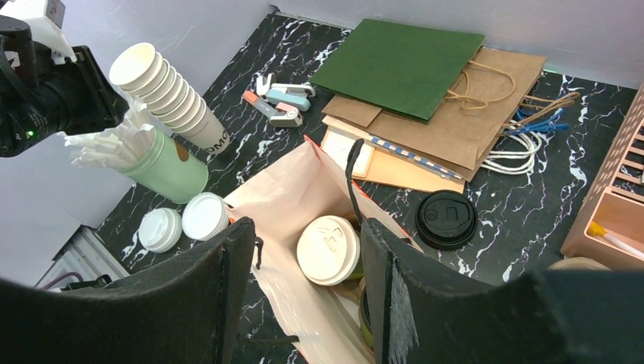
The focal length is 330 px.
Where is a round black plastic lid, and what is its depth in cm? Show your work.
Pixel: (446, 220)
Opposite edges: (416, 216), (476, 224)
Apparent size = √((476 - 416)² + (224 - 216)²) = 61 px
True size ≈ 8.6 cm
Depth = focal length · true size / apparent size = 330 · 8.6 / 61 = 46.5 cm
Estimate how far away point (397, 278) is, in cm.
8.1
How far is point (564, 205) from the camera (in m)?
0.473
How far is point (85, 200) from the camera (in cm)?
73.6
